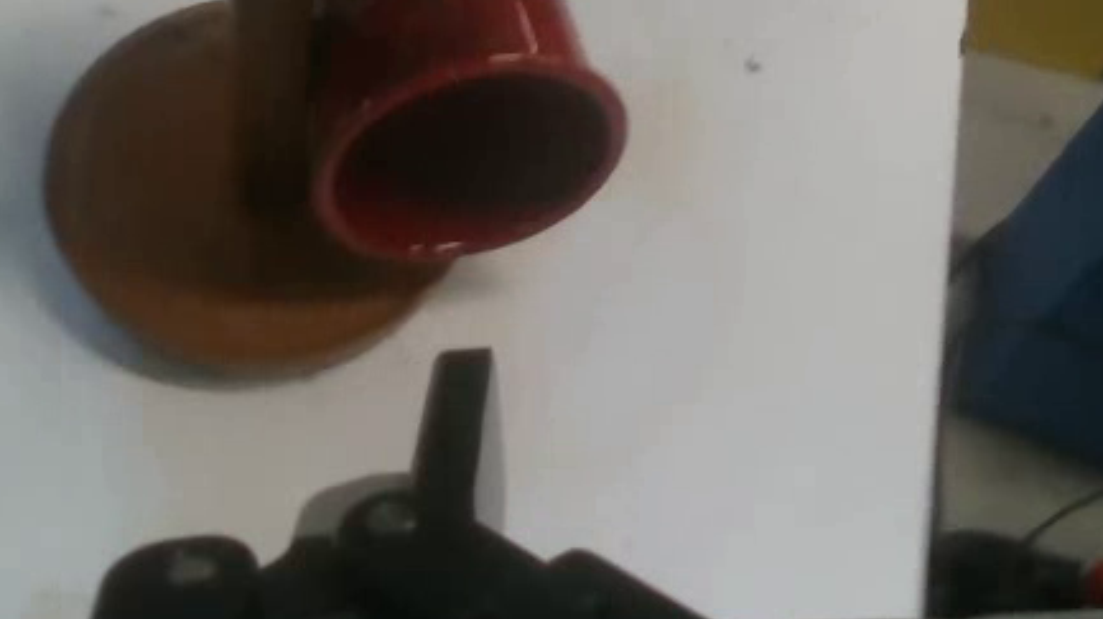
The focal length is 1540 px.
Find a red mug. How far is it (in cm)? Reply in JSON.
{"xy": [467, 131], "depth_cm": 51.5}
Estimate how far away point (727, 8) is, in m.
0.62
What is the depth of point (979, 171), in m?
1.24
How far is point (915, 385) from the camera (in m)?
0.54
